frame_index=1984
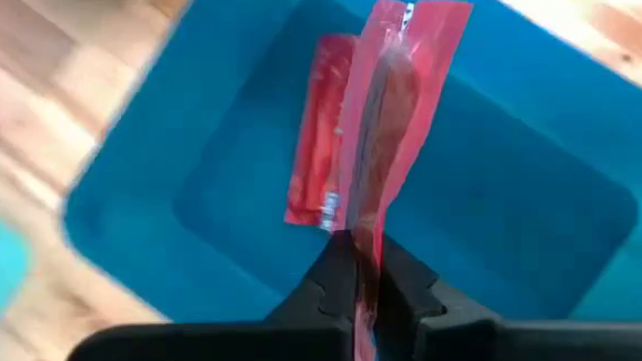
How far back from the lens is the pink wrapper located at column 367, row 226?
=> The z-distance from the camera to the pink wrapper located at column 367, row 226 is 8.7 cm.
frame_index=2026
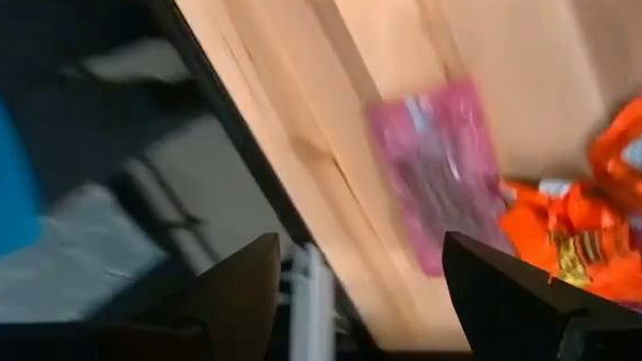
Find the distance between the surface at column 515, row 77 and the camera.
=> Relative to the camera, the surface at column 515, row 77 sits at a depth of 15.5 cm.
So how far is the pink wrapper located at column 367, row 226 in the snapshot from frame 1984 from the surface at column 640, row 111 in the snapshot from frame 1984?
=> The straight-line distance between the pink wrapper located at column 367, row 226 in the snapshot from frame 1984 and the surface at column 640, row 111 in the snapshot from frame 1984 is 13.6 cm.
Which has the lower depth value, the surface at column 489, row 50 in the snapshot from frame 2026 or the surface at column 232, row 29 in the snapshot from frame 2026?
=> Measured from the camera, the closer of the surface at column 489, row 50 in the snapshot from frame 2026 and the surface at column 232, row 29 in the snapshot from frame 2026 is the surface at column 489, row 50 in the snapshot from frame 2026.
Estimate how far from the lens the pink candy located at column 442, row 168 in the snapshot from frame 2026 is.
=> The estimated depth of the pink candy located at column 442, row 168 in the snapshot from frame 2026 from the camera is 19.0 cm.
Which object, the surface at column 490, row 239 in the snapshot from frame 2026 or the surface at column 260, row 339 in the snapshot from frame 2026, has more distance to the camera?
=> Of the two, the surface at column 490, row 239 in the snapshot from frame 2026 and the surface at column 260, row 339 in the snapshot from frame 2026, the farther is the surface at column 490, row 239 in the snapshot from frame 2026.
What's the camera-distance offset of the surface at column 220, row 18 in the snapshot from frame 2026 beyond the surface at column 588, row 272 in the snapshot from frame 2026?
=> The surface at column 220, row 18 in the snapshot from frame 2026 is farther from the camera than the surface at column 588, row 272 in the snapshot from frame 2026 by 5.7 cm.
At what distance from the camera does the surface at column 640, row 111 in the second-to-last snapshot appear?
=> The estimated depth of the surface at column 640, row 111 in the second-to-last snapshot from the camera is 14.2 cm.
